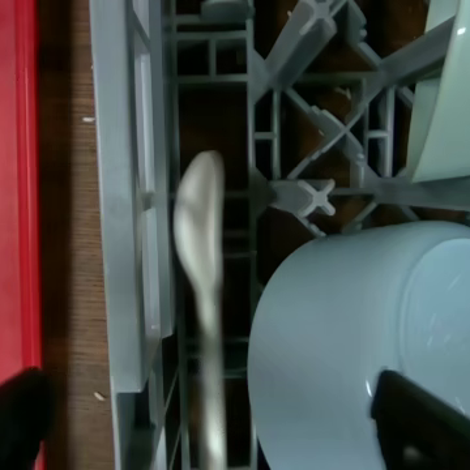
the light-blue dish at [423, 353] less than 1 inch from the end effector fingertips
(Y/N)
N.

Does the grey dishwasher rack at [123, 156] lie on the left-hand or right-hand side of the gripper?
Left.

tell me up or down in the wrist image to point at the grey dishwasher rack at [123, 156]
Up.

